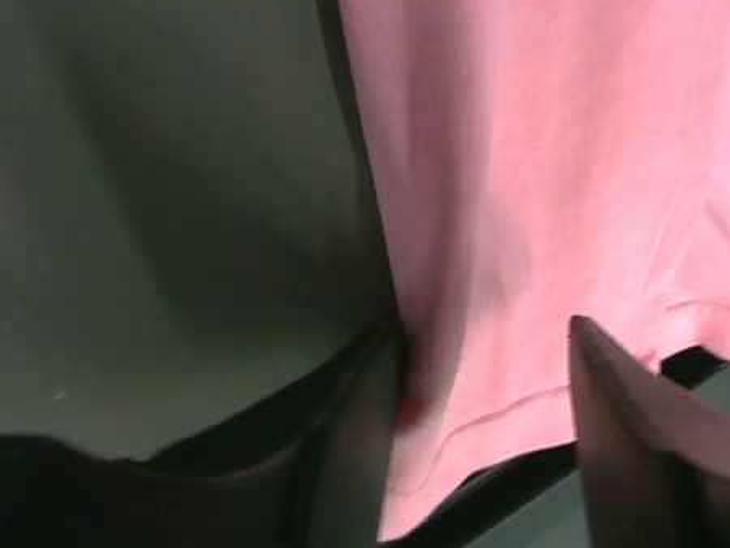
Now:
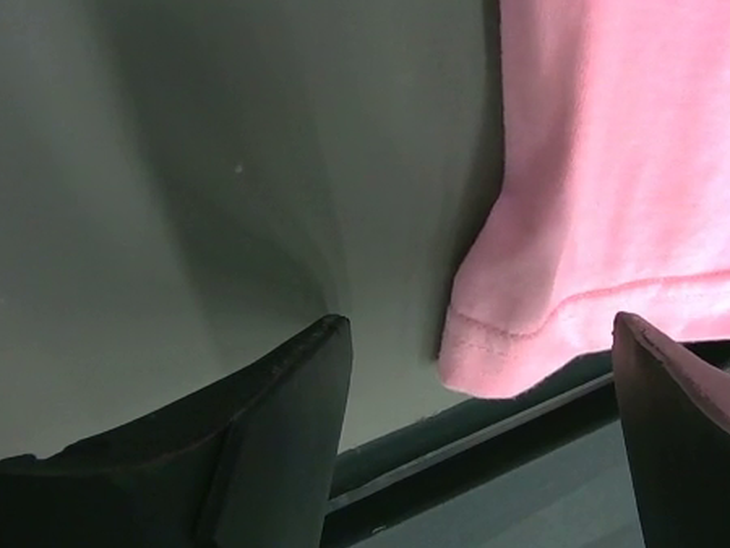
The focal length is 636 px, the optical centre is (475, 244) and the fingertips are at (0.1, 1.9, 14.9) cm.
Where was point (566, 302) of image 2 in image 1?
[454, 433]
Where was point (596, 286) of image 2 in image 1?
[482, 413]
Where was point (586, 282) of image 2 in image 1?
[472, 412]
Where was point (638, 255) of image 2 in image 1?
[522, 375]
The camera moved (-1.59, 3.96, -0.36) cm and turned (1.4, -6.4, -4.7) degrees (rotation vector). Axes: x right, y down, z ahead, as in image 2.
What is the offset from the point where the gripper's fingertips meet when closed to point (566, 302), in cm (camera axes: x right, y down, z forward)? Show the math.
Match in image 1: (454, 433)
Lens distortion: small
With the camera's turn undone = (454, 433) rotated by (-1.4, 6.4, 4.7) degrees = (509, 451)
Parallax in y = 451 - 302 = 149 px
Pixels from centre = 451 - 244 = 207 px
Depth = (focal length * move down - pixels from centre * move ahead) / parallax = (636 * 3.96 - 207 * (-0.36)) / 149 = (2518.56 - (-74.52)) / 149 = 2593.08 / 149 = 17.4 cm
Right of the camera = (x - centre x) * depth / focal length = (566 - 475) * 17.4 / 636 = 2.5 cm
Down from the camera = (y - centre y) * depth / focal length = (302 - 244) * 17.4 / 636 = 1.6 cm
Offset = (right, down, depth) - fingertips = (2.5, 1.6, 17.4) - (0.1, 1.9, 14.9) = (2.4, -0.3, 2.5) cm
Would the fingertips close on that exact spot? no
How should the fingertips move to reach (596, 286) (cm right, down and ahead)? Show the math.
Match in image 1: (482, 413)
Lens distortion: small
With the camera's turn undone = (482, 413) rotated by (-1.4, 6.4, 4.7) degrees = (539, 434)
Parallax in y = 434 - 286 = 148 px
Pixels from centre = 434 - 244 = 190 px
Depth = (focal length * move down - pixels from centre * move ahead) / parallax = (636 * 3.96 - 190 * (-0.36)) / 148 = (2518.56 - (-68.4)) / 148 = 2586.96 / 148 = 17.5 cm
Right of the camera = (x - centre x) * depth / focal length = (596 - 475) * 17.5 / 636 = 3.3 cm
Down from the camera = (y - centre y) * depth / focal length = (286 - 244) * 17.5 / 636 = 1.2 cm
Offset = (right, down, depth) - fingertips = (3.3, 1.2, 17.5) - (0.1, 1.9, 14.9) = (3.2, -0.7, 2.6) cm
Would the fingertips close on that exact spot? no
